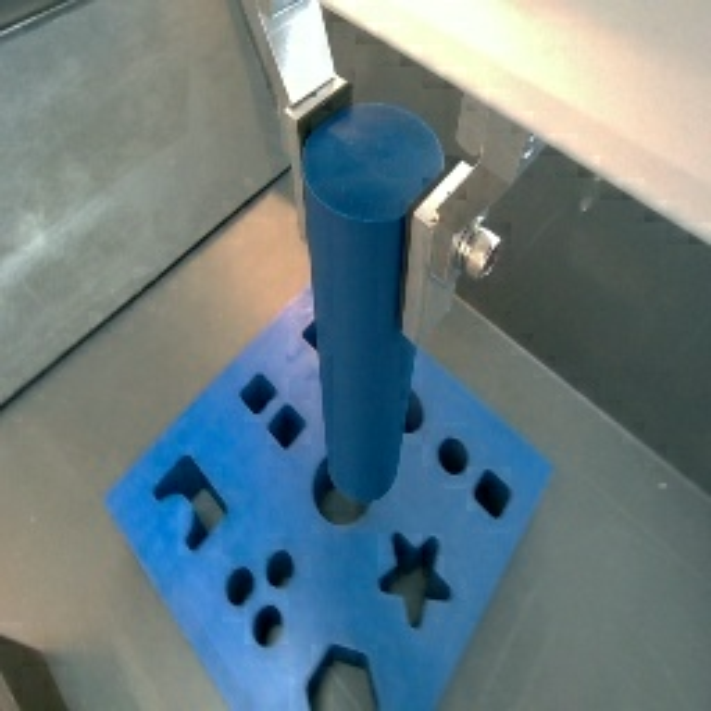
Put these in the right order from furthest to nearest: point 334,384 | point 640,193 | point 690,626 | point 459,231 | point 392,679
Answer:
point 690,626 → point 392,679 → point 334,384 → point 459,231 → point 640,193

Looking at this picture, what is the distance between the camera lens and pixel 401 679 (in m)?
0.248

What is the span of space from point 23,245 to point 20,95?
10.3 centimetres

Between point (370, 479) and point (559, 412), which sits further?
point (559, 412)

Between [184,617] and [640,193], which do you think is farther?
[184,617]

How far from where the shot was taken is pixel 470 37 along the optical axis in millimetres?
81

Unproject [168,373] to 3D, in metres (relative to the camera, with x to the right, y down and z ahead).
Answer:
(-0.166, 0.013, 0.400)

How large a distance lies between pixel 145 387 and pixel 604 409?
0.413 m

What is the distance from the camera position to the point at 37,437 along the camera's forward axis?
0.371 metres

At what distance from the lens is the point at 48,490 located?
0.350 meters

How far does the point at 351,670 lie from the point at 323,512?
84 mm

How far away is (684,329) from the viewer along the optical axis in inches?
12.51

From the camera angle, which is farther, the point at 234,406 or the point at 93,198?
the point at 93,198

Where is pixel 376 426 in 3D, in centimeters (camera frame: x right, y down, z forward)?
(1.1, 2.1, 16.9)

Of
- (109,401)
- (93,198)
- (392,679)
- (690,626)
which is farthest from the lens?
(93,198)

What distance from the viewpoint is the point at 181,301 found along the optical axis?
0.439 m

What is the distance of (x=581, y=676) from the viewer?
29.2 centimetres

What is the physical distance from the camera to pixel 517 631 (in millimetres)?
304

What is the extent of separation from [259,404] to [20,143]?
0.942 ft

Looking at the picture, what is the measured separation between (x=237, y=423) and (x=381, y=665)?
0.519 feet

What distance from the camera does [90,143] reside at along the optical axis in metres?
0.420

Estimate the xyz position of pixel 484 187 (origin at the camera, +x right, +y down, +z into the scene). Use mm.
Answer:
(35, -32, 109)

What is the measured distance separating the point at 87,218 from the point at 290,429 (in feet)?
0.862
